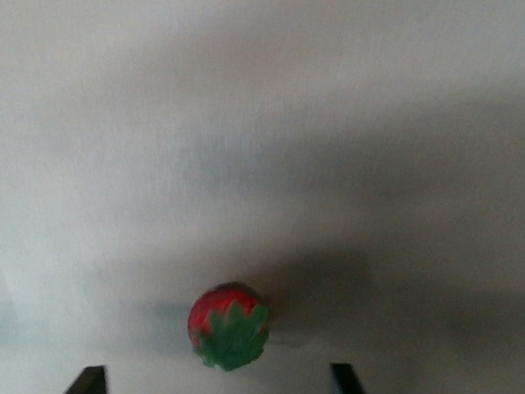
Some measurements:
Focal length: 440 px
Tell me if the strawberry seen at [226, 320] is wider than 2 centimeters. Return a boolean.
True
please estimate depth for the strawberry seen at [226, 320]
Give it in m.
0.17 meters
